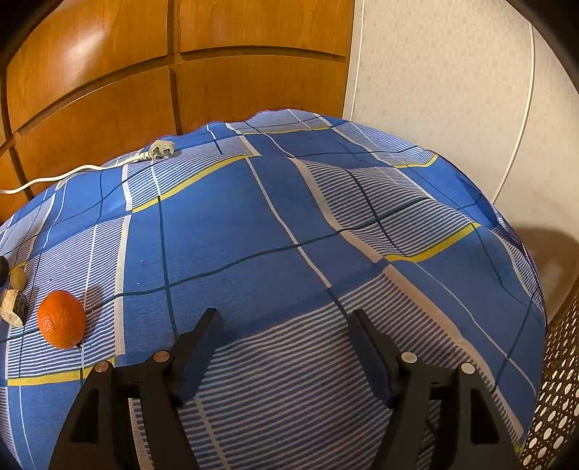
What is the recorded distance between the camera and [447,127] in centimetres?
27.5

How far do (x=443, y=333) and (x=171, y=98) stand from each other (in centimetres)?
47.9

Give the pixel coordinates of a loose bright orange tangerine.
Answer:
(62, 319)

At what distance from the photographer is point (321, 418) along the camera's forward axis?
0.270 feet

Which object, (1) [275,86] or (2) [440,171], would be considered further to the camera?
(1) [275,86]

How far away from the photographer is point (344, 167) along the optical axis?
0.849 feet

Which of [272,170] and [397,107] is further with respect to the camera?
[397,107]

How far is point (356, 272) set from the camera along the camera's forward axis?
0.14m

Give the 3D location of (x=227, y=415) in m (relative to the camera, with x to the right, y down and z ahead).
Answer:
(-0.027, 0.077, 0.081)

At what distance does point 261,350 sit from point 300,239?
3.45 inches

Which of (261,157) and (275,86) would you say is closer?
(261,157)

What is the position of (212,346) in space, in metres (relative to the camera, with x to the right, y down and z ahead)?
(-0.033, 0.044, 0.092)

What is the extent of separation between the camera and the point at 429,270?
5.80 inches

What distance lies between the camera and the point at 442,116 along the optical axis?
0.894 feet

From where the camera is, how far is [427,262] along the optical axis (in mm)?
154

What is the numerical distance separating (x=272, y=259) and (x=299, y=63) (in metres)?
0.45

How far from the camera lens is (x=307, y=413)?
0.08m

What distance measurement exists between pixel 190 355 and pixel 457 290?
0.579ft
